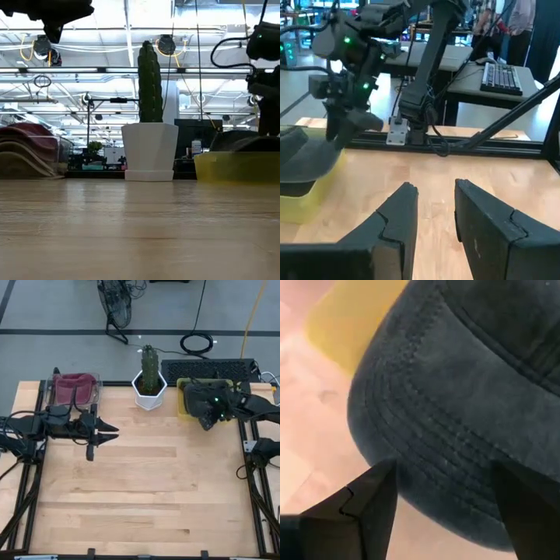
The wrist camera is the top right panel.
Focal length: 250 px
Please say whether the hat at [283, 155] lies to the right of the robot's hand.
nope
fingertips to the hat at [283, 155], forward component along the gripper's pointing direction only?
0.341 m
